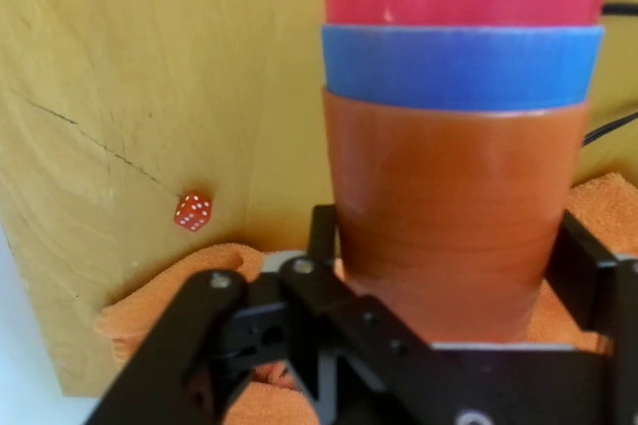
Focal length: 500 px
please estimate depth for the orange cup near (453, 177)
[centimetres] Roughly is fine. 11 centimetres
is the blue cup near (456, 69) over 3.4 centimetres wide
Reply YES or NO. NO
